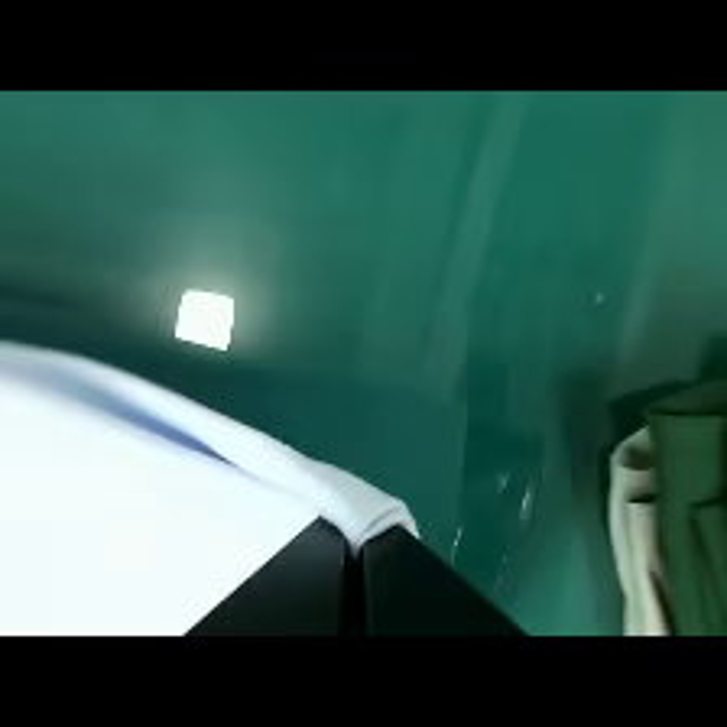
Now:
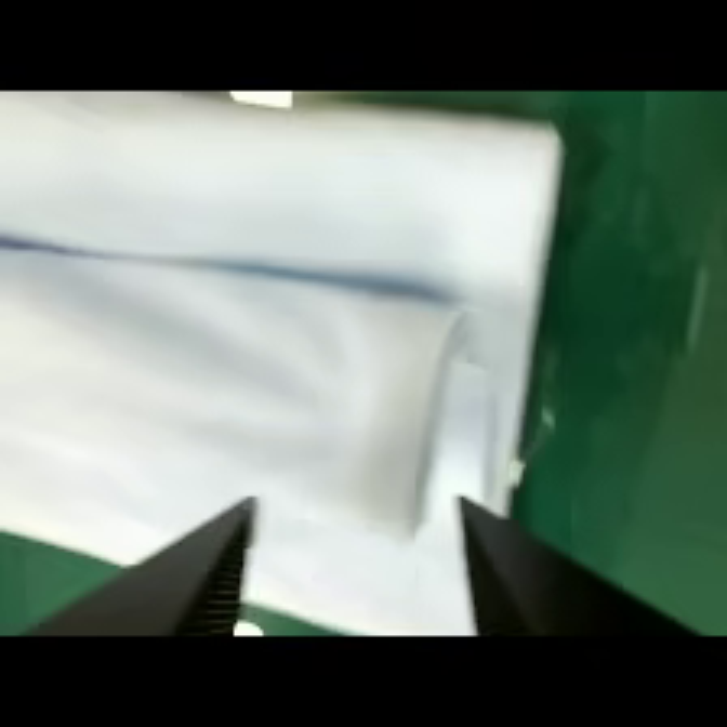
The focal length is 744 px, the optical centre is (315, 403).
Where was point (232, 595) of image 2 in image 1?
on the gripper
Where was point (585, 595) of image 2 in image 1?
on the gripper
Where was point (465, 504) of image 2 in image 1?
on the gripper
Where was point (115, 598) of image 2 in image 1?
on the gripper
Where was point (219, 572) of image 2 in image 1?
on the gripper
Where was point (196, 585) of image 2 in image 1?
on the gripper
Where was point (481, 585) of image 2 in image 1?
on the gripper
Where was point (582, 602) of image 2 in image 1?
on the gripper
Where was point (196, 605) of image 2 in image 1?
on the gripper
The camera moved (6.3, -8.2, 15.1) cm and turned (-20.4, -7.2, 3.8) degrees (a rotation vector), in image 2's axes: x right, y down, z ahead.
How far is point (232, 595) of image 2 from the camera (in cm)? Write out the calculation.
In image 1: it moves with the camera, so can't triangulate
Depth: about 15.0 cm
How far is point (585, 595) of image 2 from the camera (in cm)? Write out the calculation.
In image 1: it moves with the camera, so can't triangulate
Depth: about 11.5 cm
